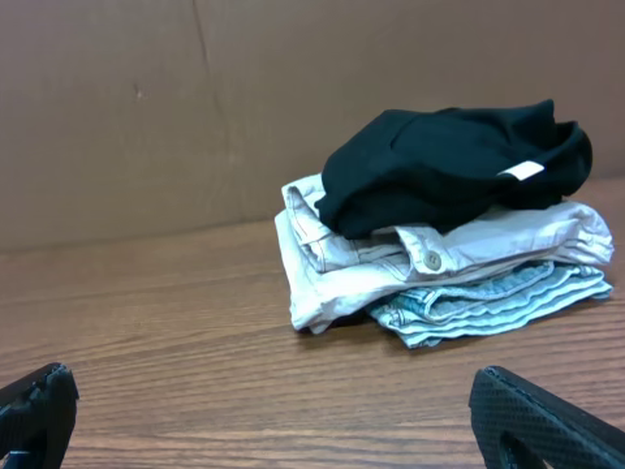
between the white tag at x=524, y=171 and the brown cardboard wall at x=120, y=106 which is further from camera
brown cardboard wall
